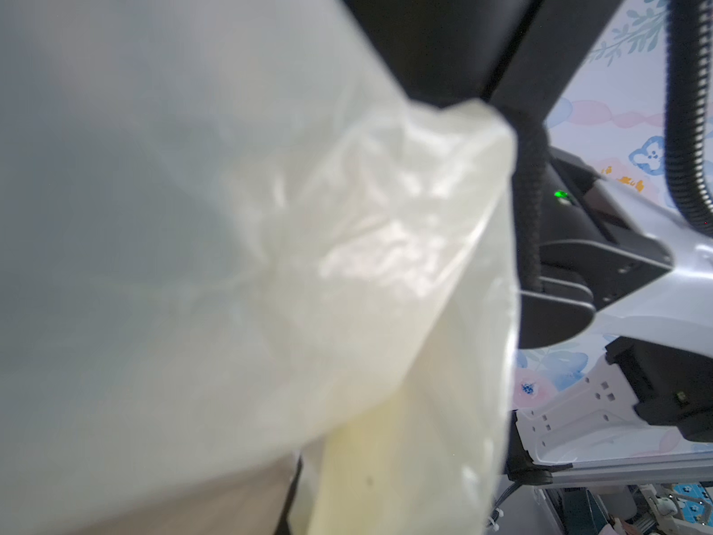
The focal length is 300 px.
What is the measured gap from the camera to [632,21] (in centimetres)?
60.8

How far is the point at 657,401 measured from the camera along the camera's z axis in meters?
0.268

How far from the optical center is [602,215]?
0.149 metres

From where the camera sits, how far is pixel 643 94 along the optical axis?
0.612 metres

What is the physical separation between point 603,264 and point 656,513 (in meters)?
1.377

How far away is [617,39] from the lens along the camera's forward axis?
0.619m

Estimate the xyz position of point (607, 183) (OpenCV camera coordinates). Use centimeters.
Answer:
(12.2, -3.8, 16.2)

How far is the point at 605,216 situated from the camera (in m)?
0.148

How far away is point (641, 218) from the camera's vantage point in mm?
151

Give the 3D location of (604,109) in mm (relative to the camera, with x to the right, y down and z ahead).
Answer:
(474, -285, 638)

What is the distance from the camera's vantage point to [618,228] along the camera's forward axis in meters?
0.132

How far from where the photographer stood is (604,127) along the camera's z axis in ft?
2.103

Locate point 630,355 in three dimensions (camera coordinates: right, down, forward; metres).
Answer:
(0.238, 0.072, 0.286)
